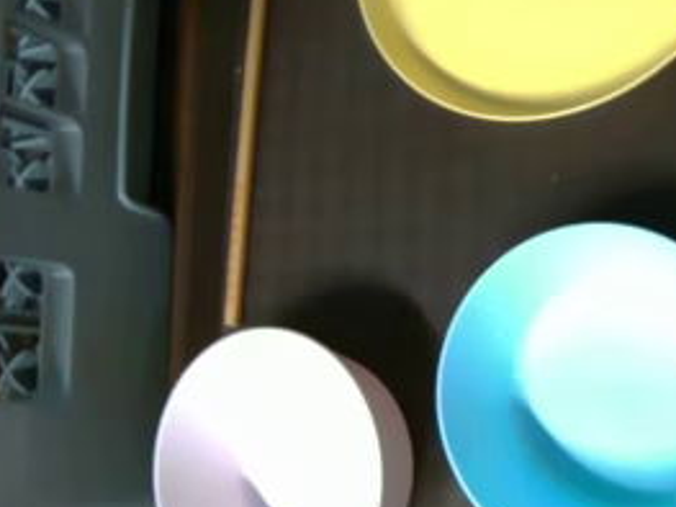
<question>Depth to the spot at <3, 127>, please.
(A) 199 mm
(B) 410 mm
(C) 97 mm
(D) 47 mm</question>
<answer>B</answer>
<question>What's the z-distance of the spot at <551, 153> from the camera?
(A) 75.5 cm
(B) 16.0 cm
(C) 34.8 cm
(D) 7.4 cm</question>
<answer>C</answer>
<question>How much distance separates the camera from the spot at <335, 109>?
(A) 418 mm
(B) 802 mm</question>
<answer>A</answer>
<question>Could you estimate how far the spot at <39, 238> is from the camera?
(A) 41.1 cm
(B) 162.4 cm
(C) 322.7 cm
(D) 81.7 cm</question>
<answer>A</answer>
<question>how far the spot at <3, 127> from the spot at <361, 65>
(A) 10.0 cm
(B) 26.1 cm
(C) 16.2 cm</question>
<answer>C</answer>
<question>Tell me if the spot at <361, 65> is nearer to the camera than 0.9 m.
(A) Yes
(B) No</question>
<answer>A</answer>
